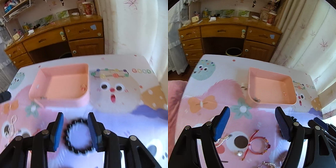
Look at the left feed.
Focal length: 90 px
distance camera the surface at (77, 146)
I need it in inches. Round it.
7
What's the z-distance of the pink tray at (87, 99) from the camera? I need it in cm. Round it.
23
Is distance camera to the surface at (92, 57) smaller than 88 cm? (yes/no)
yes
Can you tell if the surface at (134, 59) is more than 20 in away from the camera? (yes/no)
no
